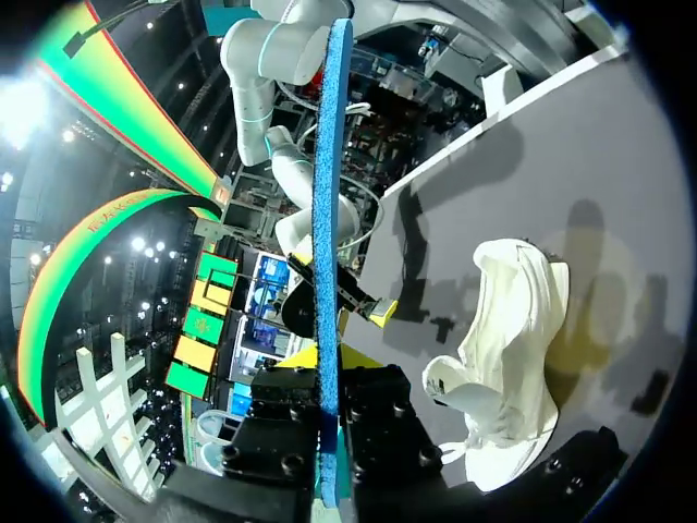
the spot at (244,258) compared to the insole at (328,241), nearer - The insole at (328,241)
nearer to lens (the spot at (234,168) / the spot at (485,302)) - The spot at (485,302)
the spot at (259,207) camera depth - 7.1 ft
